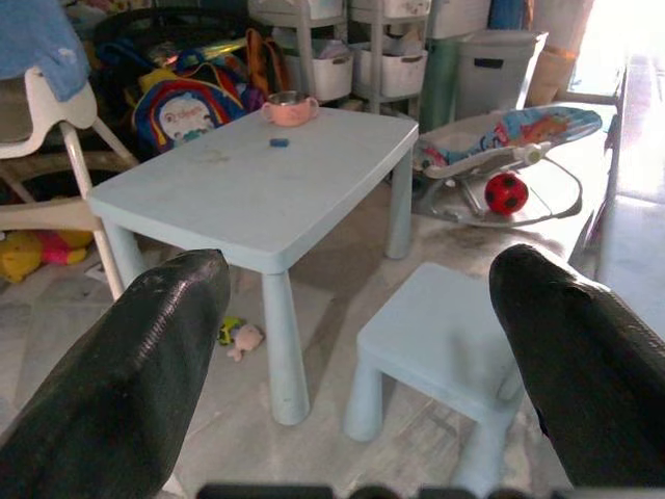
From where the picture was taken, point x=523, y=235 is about 137 centimetres away.
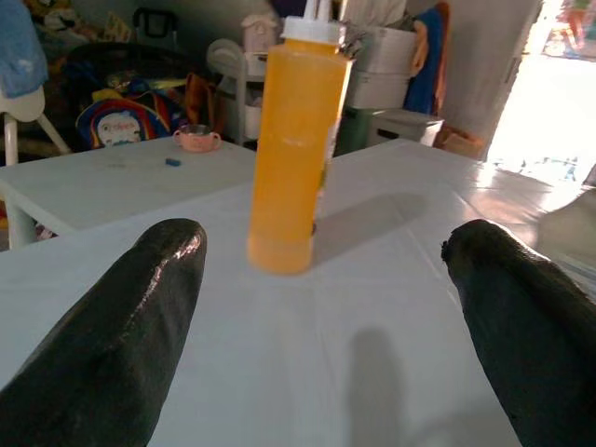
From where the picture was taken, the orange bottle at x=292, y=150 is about 25 centimetres away.
